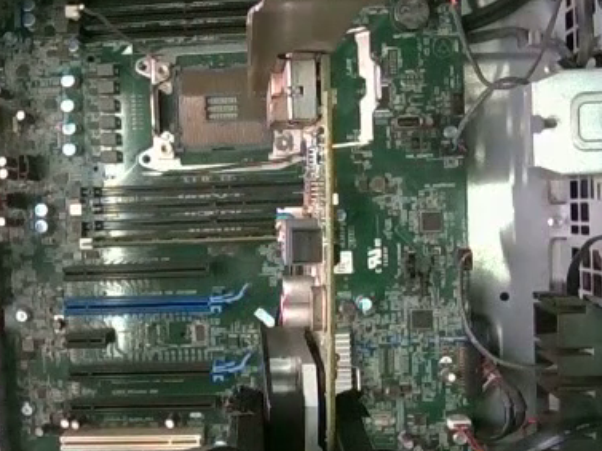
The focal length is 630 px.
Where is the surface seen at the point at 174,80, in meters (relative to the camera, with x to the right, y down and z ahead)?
(-0.077, -0.088, 0.380)

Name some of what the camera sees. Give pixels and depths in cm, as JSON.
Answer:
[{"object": "motherboard", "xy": [198, 344], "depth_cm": 38.7}]

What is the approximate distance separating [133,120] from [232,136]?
0.062 metres

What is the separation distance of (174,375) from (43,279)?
10.2 centimetres

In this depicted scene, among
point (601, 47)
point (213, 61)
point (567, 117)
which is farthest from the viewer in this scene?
point (213, 61)

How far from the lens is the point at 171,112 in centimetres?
38.1

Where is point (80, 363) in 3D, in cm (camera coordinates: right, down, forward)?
(-13.9, 8.7, 38.6)

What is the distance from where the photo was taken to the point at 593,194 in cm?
36.4

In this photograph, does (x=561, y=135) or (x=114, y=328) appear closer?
(x=561, y=135)

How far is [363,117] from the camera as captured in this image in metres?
0.338

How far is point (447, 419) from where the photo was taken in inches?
15.31

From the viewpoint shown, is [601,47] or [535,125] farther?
[601,47]

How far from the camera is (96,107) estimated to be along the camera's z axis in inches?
15.00

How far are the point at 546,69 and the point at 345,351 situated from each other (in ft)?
0.694

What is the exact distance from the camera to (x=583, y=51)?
0.317 metres

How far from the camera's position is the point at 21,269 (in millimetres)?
385

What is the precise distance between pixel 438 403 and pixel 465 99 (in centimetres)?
18.6

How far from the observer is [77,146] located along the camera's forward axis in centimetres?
37.8
